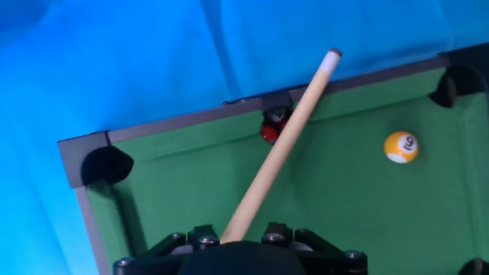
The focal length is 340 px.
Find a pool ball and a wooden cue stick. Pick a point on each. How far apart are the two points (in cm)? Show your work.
Pool ball: at (401, 147), depth ≈ 27.2 cm
Wooden cue stick: at (283, 145), depth ≈ 26.5 cm
Offset across the image ≈ 9.3 cm
Depth offset = 27.2 - 26.5 = 0.7 cm
Total distance = √(offset across the image² + depth offset²) = √(9.3² + 0.7²) = 9.3 cm
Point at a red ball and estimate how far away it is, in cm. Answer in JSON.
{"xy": [268, 134], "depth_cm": 31.4}
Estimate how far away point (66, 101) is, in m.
0.33
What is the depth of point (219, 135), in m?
0.28
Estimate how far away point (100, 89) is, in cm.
33.4
